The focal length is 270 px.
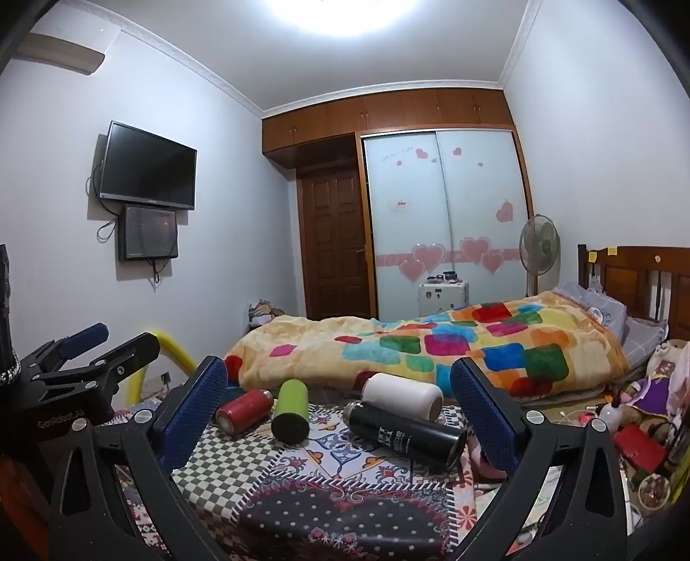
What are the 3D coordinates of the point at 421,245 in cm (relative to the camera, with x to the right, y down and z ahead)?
(73.8, -35.2, 222.2)

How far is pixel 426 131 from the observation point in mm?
2048

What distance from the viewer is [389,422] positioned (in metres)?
0.360

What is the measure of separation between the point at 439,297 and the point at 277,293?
1665 mm

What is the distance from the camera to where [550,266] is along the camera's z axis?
1475 millimetres

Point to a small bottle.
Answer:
[610, 409]

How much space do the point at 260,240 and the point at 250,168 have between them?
73.0cm

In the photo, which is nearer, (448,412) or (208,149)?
(448,412)

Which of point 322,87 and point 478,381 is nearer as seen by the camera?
point 478,381

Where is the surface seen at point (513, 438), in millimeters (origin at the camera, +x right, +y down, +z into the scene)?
(55, 47, 60)

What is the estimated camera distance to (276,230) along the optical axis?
2.813 metres

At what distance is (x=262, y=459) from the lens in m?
0.351

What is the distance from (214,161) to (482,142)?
91.72 inches

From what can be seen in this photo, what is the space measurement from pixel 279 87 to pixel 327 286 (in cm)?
226.3

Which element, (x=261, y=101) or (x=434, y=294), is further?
(x=261, y=101)

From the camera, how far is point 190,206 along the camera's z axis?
1493 millimetres

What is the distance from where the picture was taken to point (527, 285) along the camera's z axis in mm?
1715

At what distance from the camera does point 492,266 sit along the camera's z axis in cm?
203.4
